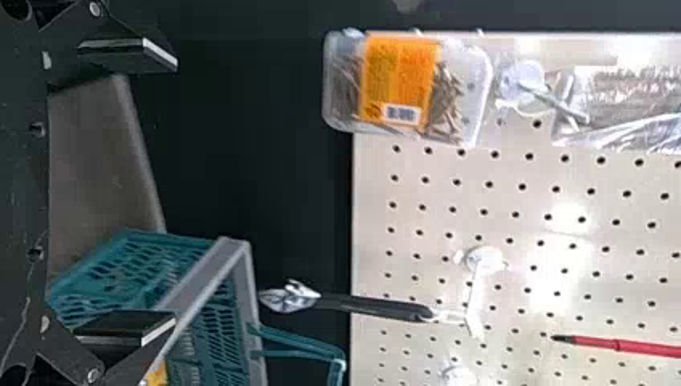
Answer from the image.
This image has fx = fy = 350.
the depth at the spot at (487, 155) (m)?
0.31 m
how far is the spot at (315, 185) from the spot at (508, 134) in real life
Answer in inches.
8 in
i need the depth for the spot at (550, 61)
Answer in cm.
28 cm
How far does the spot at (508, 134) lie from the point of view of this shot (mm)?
301 mm
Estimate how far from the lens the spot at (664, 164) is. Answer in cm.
29 cm
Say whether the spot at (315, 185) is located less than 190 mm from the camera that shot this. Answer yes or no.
No
